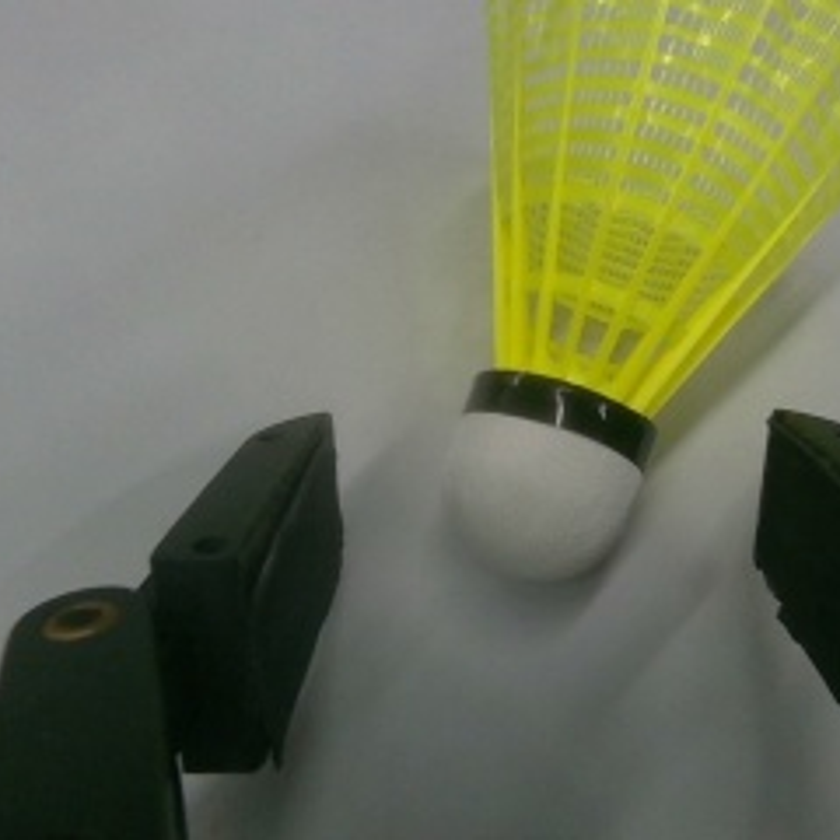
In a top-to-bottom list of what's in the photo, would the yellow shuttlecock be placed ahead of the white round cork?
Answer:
yes
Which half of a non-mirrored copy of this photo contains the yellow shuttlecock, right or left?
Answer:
right
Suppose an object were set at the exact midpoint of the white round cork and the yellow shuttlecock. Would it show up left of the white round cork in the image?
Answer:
no
